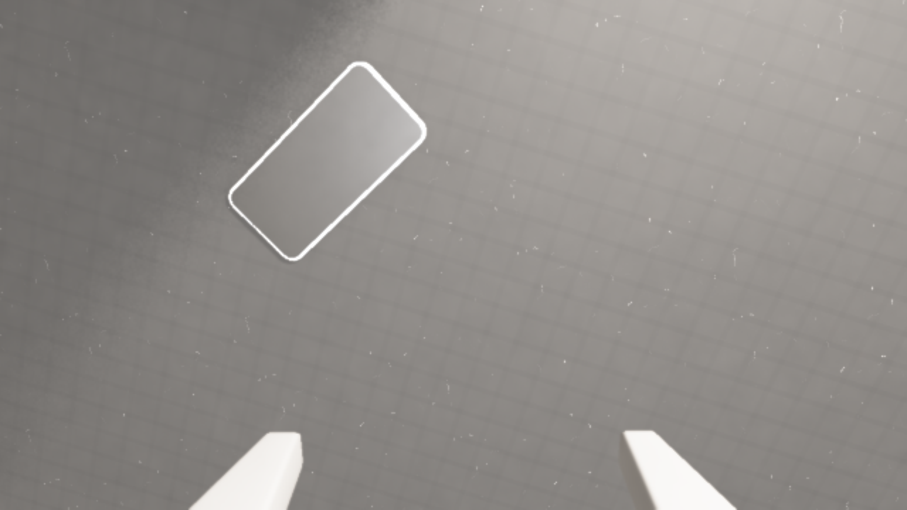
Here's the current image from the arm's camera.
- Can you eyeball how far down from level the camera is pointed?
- about 72°
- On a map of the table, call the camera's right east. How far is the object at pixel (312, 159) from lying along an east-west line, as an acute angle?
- about 43°
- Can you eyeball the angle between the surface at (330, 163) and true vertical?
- about 90°
